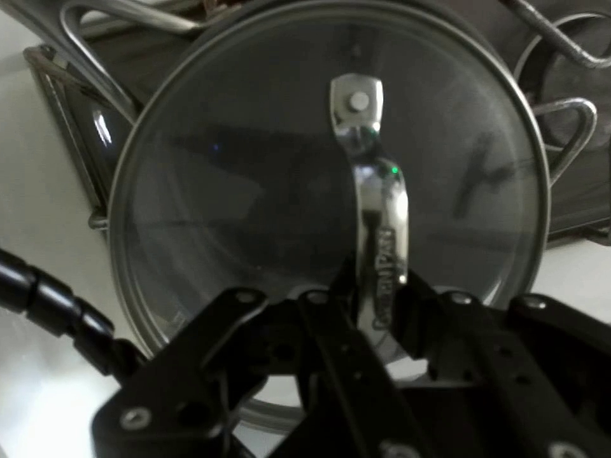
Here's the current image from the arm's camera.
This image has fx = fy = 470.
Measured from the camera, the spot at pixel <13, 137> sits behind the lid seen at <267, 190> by 10.3 cm.
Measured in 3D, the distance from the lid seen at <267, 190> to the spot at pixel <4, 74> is 20.5 cm.
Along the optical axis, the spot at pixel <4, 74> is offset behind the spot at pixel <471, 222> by 7.5 cm.
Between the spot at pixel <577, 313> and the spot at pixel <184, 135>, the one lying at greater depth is the spot at pixel <184, 135>.
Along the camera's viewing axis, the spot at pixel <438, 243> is 20.0 cm out.
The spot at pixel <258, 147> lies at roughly 18.0 cm from the camera.
